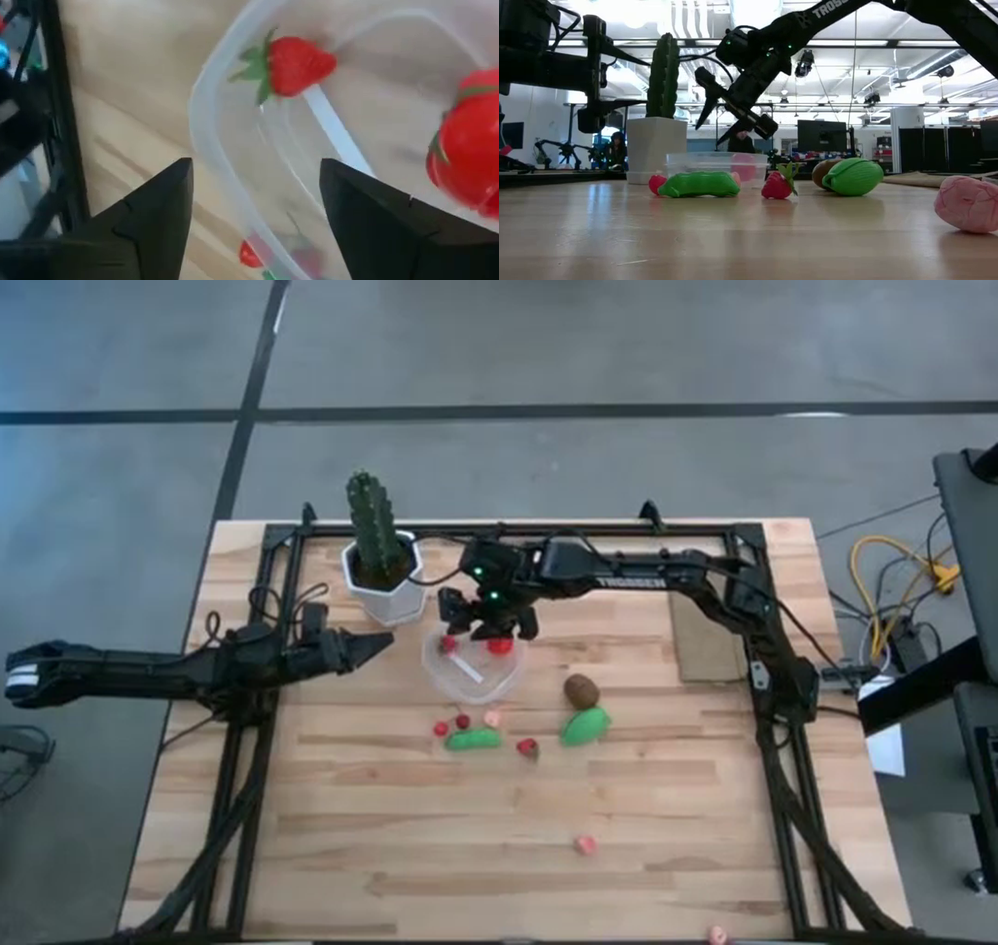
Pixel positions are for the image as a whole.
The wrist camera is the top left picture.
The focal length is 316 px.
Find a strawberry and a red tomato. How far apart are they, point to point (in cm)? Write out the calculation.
Strawberry: at (290, 66), depth ≈ 16.1 cm
Red tomato: at (495, 153), depth ≈ 9.7 cm
Gap across the image ≈ 6.5 cm
Depth gap = 16.1 - 9.7 = 6.4 cm
Distance = √(gap across the image² + depth gap²) = √(6.5² + 6.4²) = 9.1 cm
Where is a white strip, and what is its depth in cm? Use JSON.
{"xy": [334, 133], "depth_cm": 18.5}
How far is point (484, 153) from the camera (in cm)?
9.8
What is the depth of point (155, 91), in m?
0.284
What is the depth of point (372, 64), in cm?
16.1
